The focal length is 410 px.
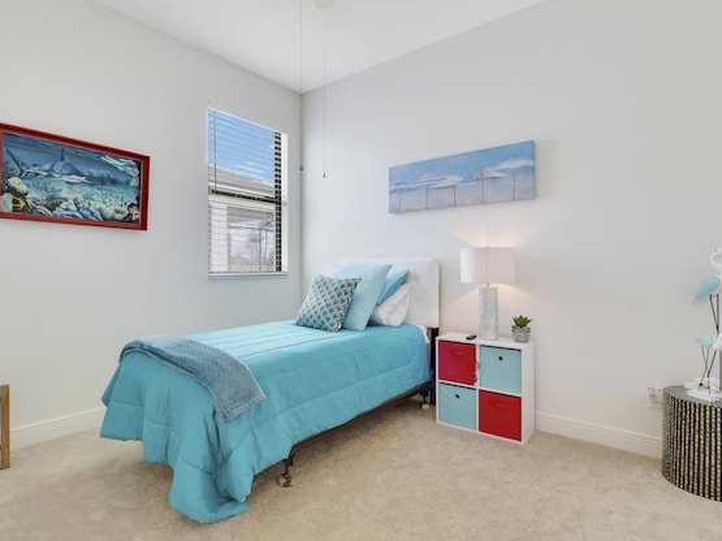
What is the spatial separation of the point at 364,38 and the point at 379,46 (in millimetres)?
165

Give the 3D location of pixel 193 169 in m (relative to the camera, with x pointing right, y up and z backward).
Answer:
(-1.37, 0.82, -3.31)

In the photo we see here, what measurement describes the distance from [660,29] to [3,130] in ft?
12.5

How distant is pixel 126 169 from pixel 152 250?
0.60m

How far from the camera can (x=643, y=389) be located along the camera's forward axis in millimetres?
2480

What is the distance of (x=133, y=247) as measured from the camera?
2934mm

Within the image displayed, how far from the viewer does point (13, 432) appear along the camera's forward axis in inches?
92.8

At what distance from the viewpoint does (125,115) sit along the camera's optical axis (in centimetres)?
287

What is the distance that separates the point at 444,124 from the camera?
3254 mm

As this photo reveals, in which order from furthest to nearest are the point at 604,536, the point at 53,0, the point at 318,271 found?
the point at 318,271 > the point at 53,0 > the point at 604,536

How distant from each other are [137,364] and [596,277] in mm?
2690

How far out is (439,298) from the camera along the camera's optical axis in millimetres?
3259

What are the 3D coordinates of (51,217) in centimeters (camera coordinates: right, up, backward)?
(-193, 33, -249)

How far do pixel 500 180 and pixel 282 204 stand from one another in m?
2.13

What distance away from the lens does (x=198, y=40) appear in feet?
10.5

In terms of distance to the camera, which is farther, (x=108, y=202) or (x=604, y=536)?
(x=108, y=202)

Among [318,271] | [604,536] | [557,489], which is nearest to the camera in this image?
[604,536]

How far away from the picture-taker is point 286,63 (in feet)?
11.8

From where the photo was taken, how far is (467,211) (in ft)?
10.3

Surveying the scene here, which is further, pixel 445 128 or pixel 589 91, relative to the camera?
pixel 445 128

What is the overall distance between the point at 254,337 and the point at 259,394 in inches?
29.0

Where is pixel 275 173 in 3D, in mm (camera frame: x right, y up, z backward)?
(-862, 968, -4082)

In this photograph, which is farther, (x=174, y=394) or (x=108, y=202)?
(x=108, y=202)
